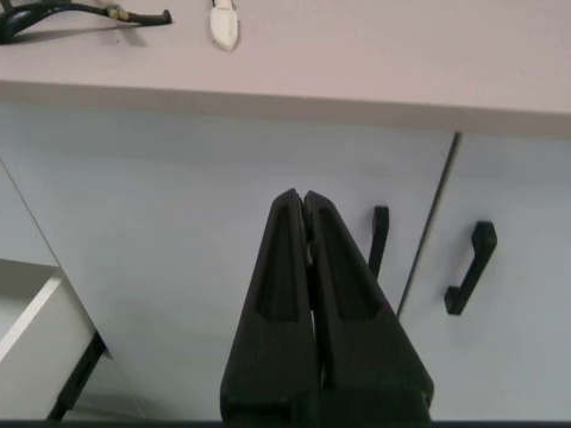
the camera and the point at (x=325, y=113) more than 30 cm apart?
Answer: no
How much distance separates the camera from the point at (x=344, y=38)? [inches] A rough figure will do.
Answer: 13 in
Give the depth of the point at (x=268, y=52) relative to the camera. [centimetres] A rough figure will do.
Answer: 30 cm
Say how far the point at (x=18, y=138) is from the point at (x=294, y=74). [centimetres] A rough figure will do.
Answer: 22 cm
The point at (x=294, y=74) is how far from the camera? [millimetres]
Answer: 263 mm
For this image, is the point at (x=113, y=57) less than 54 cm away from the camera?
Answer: yes
